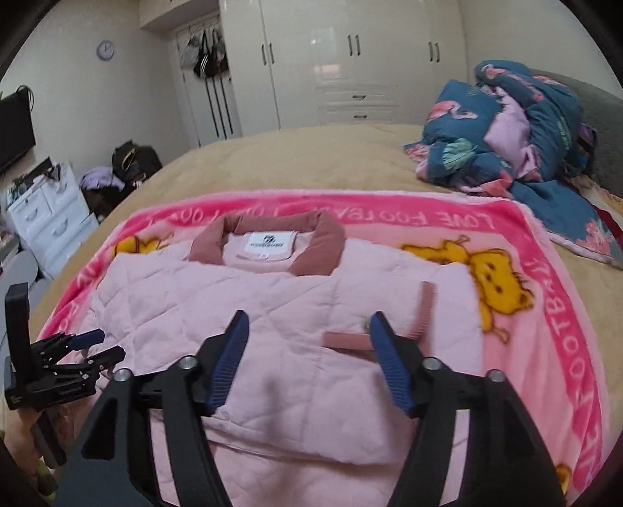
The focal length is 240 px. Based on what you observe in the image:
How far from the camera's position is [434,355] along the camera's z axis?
176 mm

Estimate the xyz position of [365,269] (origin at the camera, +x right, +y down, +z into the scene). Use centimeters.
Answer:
(7.0, 1.8, 29.7)

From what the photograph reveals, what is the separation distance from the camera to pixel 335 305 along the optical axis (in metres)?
0.206

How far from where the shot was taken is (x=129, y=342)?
18.4 centimetres

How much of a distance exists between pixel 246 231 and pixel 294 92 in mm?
2129

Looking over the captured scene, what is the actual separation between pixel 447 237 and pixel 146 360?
45.6 cm

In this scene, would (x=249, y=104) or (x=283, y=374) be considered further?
(x=249, y=104)

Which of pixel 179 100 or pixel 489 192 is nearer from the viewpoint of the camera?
pixel 489 192

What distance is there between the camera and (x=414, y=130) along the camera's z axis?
108.6cm

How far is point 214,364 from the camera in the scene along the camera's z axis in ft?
0.238

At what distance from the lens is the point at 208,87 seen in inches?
88.37

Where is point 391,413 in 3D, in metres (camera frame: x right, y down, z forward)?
(0.055, 0.105, 0.128)

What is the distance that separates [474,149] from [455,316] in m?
0.516

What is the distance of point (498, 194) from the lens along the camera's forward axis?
430 mm

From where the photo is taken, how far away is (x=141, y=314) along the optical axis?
211 mm

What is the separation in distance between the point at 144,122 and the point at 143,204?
81.28 inches

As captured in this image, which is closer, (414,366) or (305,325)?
(414,366)
